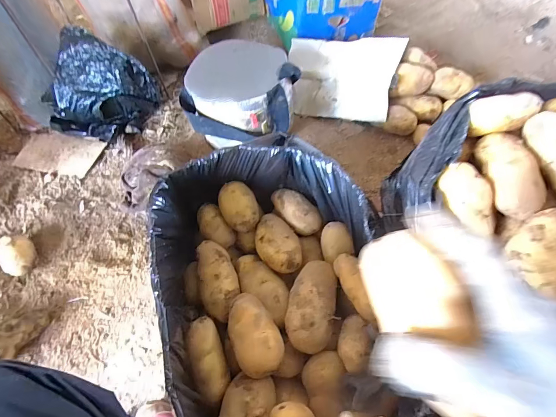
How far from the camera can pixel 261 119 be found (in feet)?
2.594

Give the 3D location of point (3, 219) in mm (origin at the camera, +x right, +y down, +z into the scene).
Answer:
(-693, 27, 843)

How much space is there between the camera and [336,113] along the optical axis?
94.0 centimetres

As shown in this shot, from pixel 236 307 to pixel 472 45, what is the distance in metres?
1.192

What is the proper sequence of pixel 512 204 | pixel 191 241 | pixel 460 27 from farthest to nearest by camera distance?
pixel 460 27 → pixel 191 241 → pixel 512 204

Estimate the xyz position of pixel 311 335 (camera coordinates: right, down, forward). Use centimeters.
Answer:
(4.9, 18.0, 46.1)

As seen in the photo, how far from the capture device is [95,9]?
0.875 meters

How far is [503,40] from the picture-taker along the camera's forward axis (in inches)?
44.15

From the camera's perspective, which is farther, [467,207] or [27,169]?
[27,169]

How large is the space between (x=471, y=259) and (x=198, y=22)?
1128 millimetres

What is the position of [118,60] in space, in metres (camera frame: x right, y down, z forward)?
(-0.393, -0.365, 0.817)

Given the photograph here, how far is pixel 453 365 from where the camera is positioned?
0.583 feet

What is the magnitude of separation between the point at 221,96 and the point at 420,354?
0.689 metres

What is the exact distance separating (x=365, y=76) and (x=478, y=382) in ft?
2.848

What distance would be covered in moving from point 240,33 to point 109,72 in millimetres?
625

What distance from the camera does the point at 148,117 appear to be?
987mm

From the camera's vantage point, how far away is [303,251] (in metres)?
0.586

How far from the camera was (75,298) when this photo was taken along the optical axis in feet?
2.421

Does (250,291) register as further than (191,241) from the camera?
No

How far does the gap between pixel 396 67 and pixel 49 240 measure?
38.61 inches

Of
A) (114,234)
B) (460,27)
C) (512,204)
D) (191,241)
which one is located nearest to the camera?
(512,204)

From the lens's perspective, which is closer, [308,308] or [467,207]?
[467,207]

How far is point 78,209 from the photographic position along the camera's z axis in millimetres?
846
